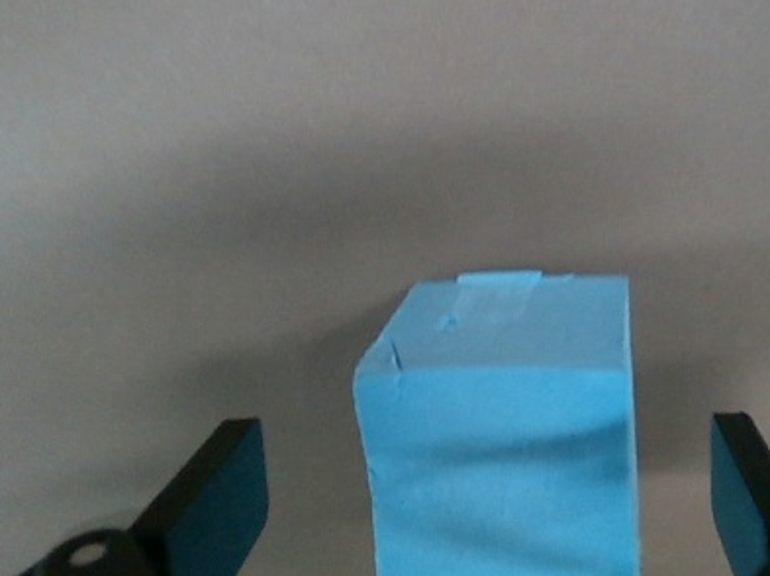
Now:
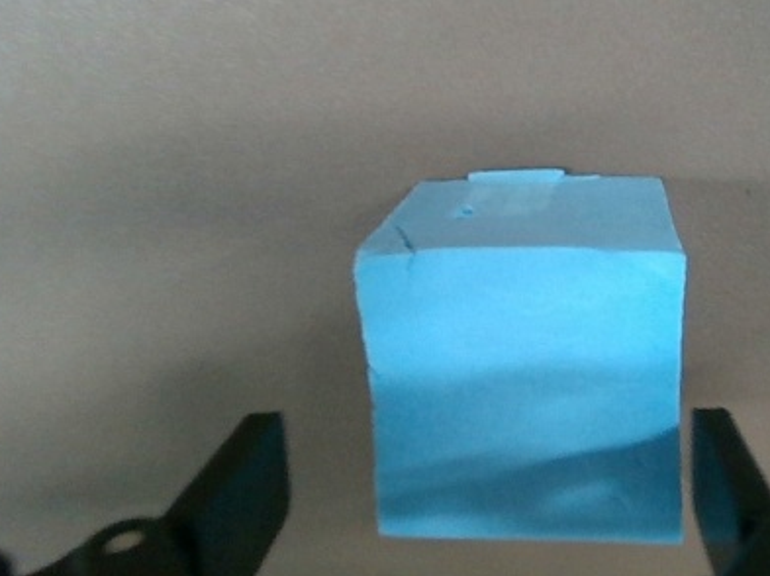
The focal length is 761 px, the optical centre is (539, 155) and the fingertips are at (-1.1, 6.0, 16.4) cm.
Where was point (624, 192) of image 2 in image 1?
[591, 297]
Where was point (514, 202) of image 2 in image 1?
[494, 310]
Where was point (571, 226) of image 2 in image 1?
[540, 339]
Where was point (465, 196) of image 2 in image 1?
[452, 303]
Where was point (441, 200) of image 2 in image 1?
[432, 308]
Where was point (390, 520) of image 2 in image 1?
out of view
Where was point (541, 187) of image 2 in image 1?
[520, 291]
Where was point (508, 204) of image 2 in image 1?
[488, 313]
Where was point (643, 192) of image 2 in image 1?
[608, 296]
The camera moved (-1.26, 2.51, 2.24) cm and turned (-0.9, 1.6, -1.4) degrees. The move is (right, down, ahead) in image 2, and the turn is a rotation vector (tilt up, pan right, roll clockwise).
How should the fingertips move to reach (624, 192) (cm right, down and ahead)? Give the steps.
Match in image 1: (591, 297)
Lens distortion: small
Corrected for the turn = (591, 297) rotated by (0.9, -1.6, 1.4) degrees = (566, 285)
Parallax in y = 285 − 192 = 93 px
Pixels from centre = 285 − 155 = 130 px
Depth = (focal length × move down − pixels from centre × move ahead) / parallax = (761 × 2.51 − 130 × 2.24) / 93 = (1910.11 − 291.2) / 93 = 1618.91 / 93 = 17.4 cm
Right of the camera = (x − centre x) × depth / focal length = (624 − 539) × 17.4 / 761 = 1.9 cm
Down from the camera = (y − centre y) × depth / focal length = (192 − 155) × 17.4 / 761 = 0.8 cm
Offset = (right, down, depth) − fingertips = (1.9, 0.8, 17.4) − (-1.1, 6.0, 16.4) = (3.0, -5.2, 1.0) cm
Between the fingers? no
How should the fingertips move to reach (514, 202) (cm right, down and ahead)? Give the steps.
Match in image 1: (494, 310)
Lens distortion: small
Corrected for the turn = (494, 310) rotated by (0.9, -1.6, 1.4) degrees = (469, 297)
Parallax in y = 297 − 202 = 95 px
Pixels from centre = 297 − 155 = 142 px
Depth = (focal length × move down − pixels from centre × move ahead) / parallax = (761 × 2.51 − 142 × 2.24) / 95 = (1910.11 − 318.08) / 95 = 1592.03 / 95 = 16.8 cm
Right of the camera = (x − centre x) × depth / focal length = (514 − 539) × 16.8 / 761 = -0.6 cm
Down from the camera = (y − centre y) × depth / focal length = (202 − 155) × 16.8 / 761 = 1.0 cm
Offset = (right, down, depth) − fingertips = (-0.6, 1.0, 16.8) − (-1.1, 6.0, 16.4) = (0.5, -5.0, 0.4) cm
Between the fingers? no
